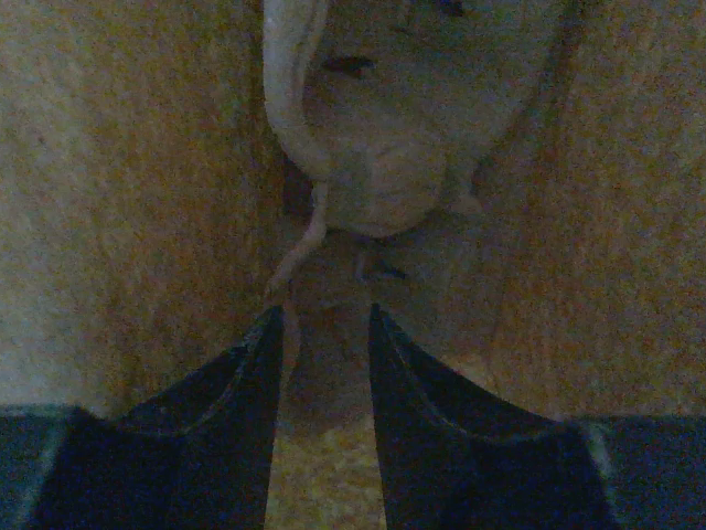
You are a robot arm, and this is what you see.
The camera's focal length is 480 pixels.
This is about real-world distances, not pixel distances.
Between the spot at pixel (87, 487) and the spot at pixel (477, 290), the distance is 8.3 in.
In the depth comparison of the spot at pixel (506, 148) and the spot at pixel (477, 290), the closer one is the spot at pixel (506, 148).
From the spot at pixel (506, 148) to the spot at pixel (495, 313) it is 3.4 in.
